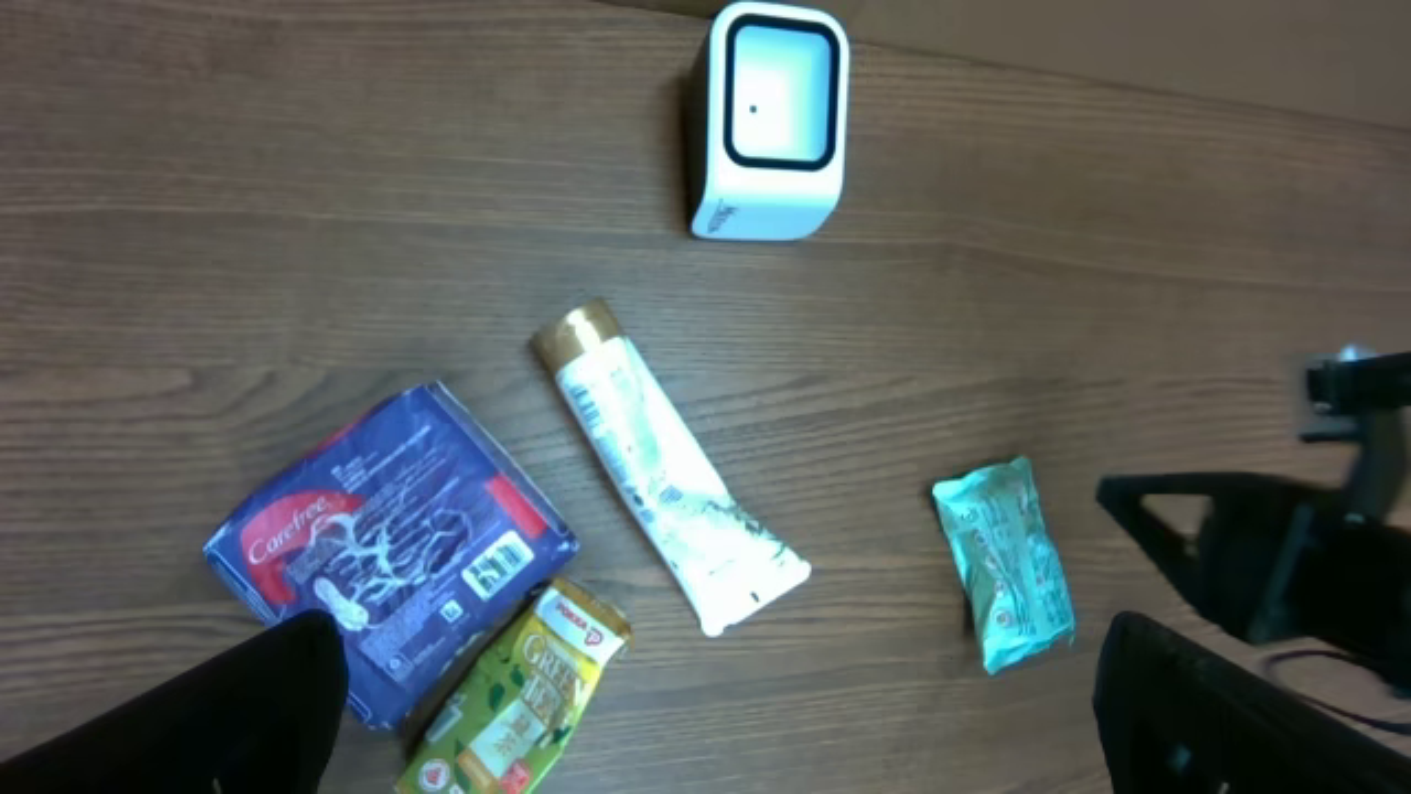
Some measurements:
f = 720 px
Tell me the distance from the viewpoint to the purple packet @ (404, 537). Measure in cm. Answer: 34.8 cm.
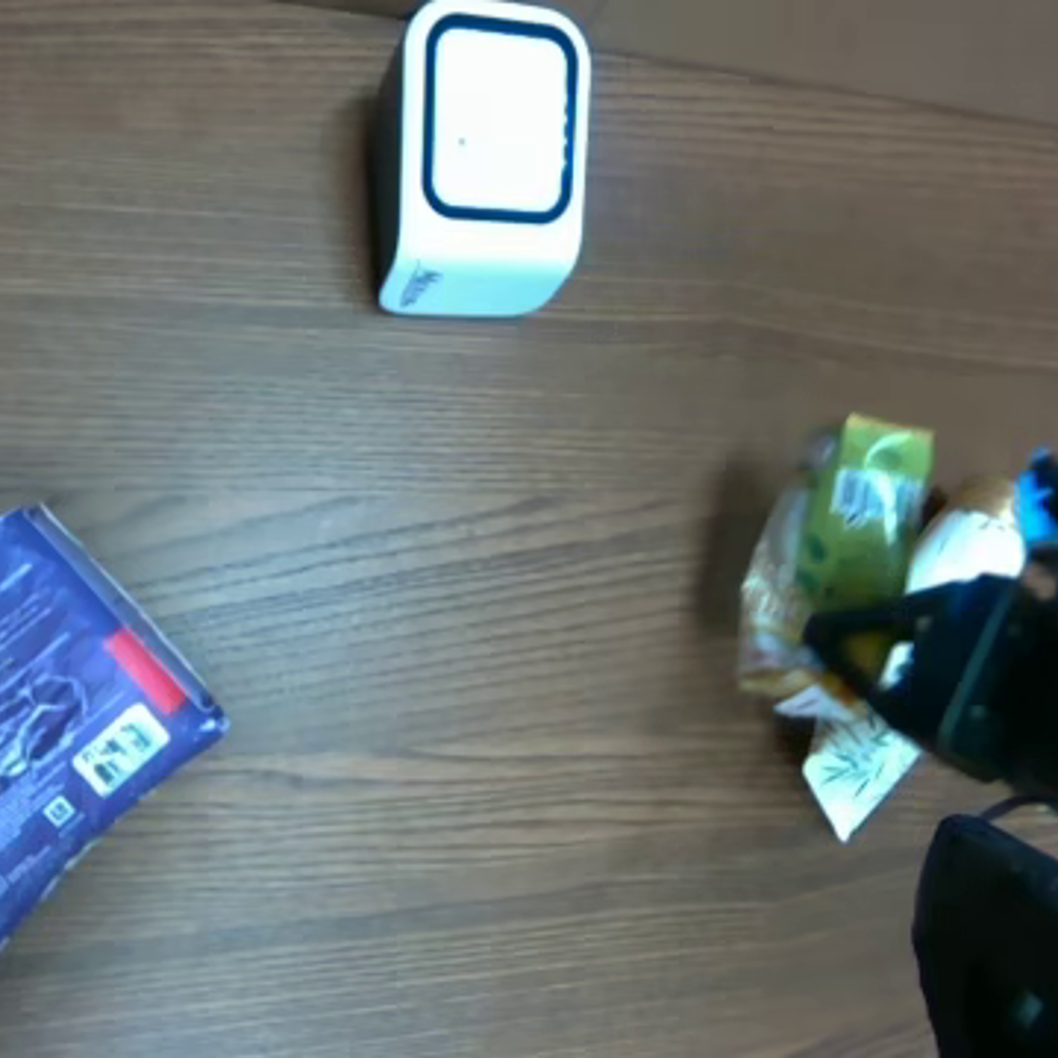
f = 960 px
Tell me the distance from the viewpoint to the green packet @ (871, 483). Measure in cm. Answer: 42.4 cm.
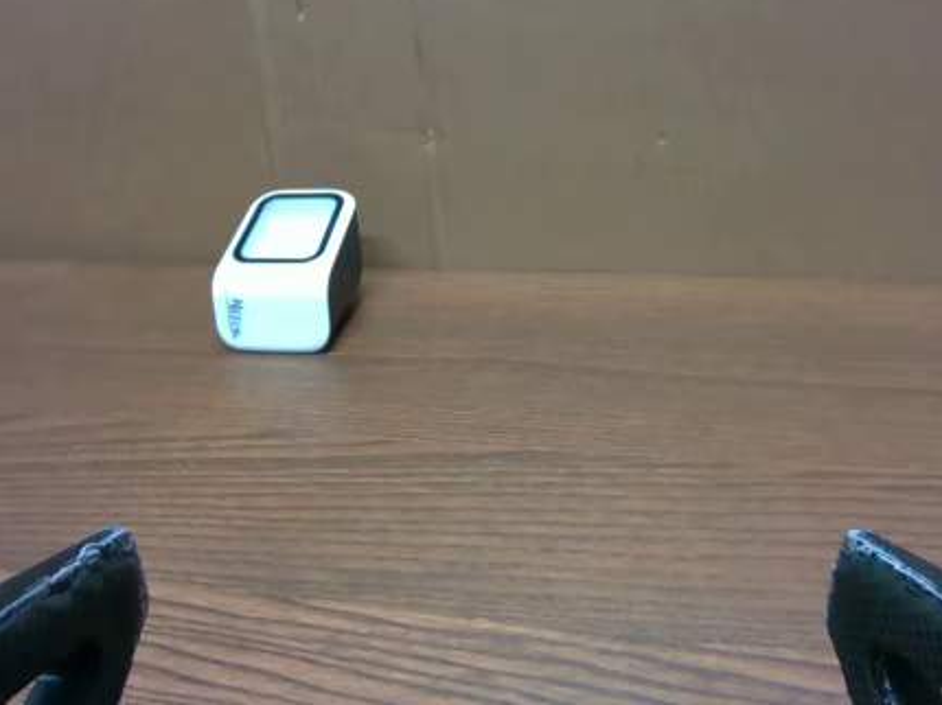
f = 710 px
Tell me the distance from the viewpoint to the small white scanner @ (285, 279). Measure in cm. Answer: 51.0 cm.
